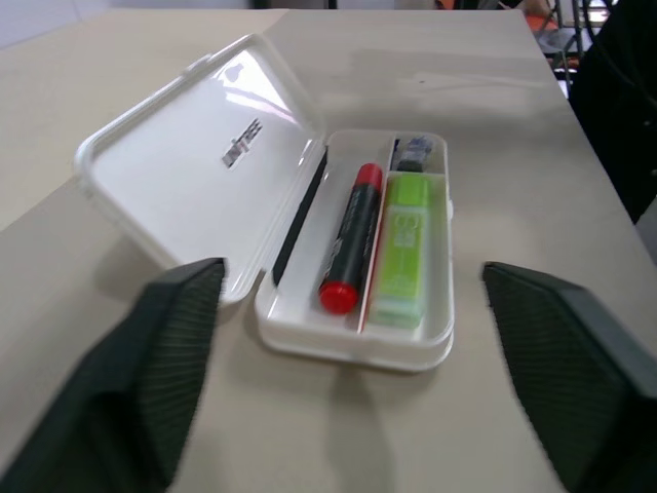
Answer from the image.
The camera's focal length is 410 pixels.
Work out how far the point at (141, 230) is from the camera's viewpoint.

5 inches

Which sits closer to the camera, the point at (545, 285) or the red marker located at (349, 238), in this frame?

The point at (545, 285)

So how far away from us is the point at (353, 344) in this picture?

6 inches

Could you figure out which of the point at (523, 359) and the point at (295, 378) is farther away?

The point at (295, 378)

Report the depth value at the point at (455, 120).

13 inches

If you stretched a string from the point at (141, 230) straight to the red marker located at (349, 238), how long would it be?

4 inches

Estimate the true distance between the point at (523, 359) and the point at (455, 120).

11 inches

